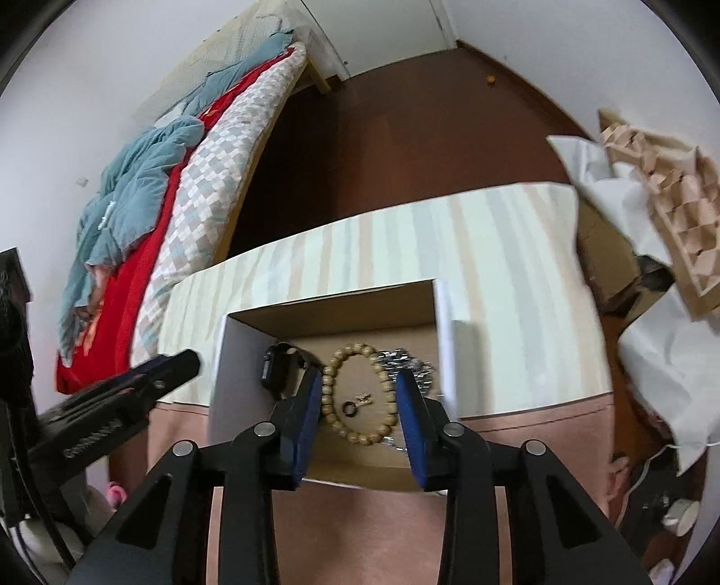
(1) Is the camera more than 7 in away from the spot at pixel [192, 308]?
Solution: yep
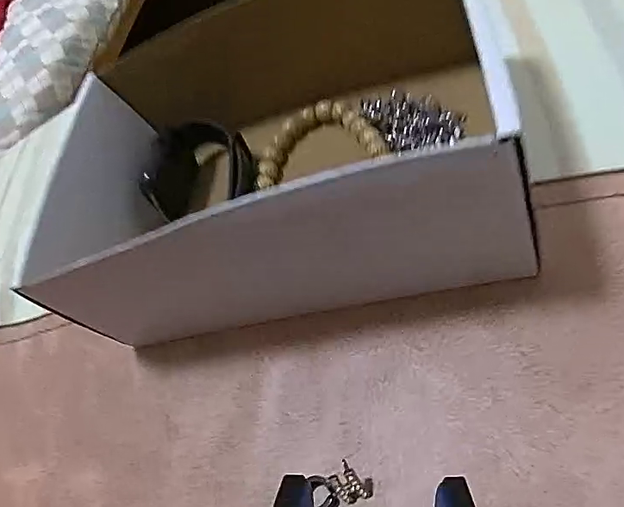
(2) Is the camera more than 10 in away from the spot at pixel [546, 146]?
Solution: nope
